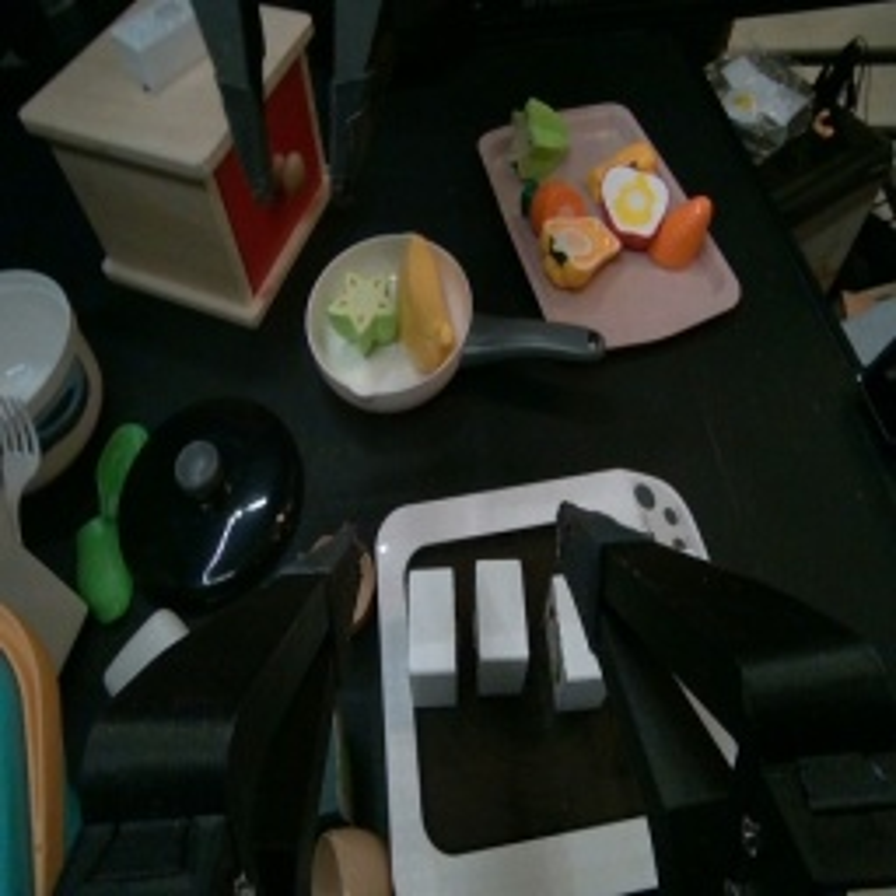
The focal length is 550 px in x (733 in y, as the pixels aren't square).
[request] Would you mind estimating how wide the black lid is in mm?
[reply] That'd be about 107 millimeters.
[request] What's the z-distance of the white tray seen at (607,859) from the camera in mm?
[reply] 227 millimeters.
